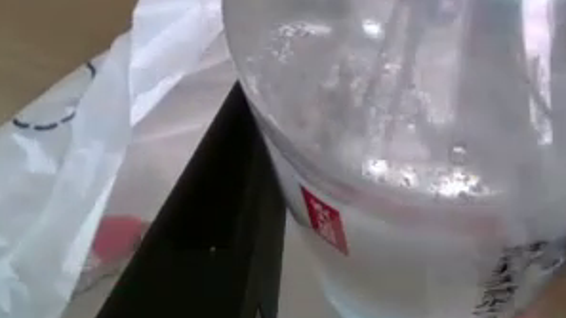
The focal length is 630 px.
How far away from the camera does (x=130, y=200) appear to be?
265 mm

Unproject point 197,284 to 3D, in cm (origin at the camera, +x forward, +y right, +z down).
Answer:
(8.0, -1.0, 1.5)

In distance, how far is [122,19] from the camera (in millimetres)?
415

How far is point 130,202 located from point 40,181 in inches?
1.32

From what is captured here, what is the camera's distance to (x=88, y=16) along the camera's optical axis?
42.2 cm

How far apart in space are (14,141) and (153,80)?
6.8 centimetres

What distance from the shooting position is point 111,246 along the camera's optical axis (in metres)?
0.272

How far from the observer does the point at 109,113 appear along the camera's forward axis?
25.0 centimetres

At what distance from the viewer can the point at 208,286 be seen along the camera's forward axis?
0.080 m

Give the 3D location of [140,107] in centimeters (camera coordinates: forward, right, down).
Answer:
(24.3, -5.2, -2.0)

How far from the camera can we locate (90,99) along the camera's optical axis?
0.253 meters

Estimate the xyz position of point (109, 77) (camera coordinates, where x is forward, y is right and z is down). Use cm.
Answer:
(24.7, -6.4, -3.2)

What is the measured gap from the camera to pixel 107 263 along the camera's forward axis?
27.5 cm

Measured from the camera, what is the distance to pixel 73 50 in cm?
41.2

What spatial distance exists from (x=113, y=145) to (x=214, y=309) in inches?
7.35
